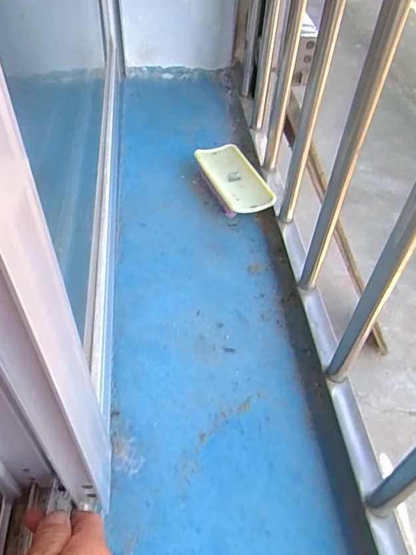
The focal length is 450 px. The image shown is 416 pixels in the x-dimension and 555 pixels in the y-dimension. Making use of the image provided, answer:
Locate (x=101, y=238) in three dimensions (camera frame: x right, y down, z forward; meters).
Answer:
(-0.101, -0.037, 0.423)

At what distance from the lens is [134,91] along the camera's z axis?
2.579 feet

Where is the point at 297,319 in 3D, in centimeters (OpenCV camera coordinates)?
(9.4, 4.4, 49.0)

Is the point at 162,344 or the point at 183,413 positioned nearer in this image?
the point at 183,413

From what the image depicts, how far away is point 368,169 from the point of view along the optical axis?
2.306m

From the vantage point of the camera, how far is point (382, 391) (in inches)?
59.36

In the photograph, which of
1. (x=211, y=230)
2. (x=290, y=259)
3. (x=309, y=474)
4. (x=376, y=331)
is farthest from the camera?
(x=376, y=331)

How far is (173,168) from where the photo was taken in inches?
25.47

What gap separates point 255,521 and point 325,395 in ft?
0.423

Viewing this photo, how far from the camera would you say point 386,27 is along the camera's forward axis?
30.0 cm

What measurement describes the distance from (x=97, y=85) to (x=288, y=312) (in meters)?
0.560

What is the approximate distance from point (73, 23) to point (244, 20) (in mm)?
299

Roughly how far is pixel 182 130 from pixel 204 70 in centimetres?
20.3

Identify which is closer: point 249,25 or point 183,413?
point 183,413

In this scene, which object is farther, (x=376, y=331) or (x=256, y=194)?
(x=376, y=331)

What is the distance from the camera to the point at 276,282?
0.520 metres

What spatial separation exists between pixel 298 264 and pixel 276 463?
0.689ft

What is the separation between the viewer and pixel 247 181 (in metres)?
0.600

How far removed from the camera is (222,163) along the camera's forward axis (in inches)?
24.62

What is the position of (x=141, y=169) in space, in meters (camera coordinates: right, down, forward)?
(-0.096, -0.154, 0.637)

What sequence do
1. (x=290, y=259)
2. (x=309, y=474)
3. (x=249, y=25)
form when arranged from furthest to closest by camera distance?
(x=249, y=25)
(x=290, y=259)
(x=309, y=474)

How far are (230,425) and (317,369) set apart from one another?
0.342 feet

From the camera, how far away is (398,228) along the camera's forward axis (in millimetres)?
298
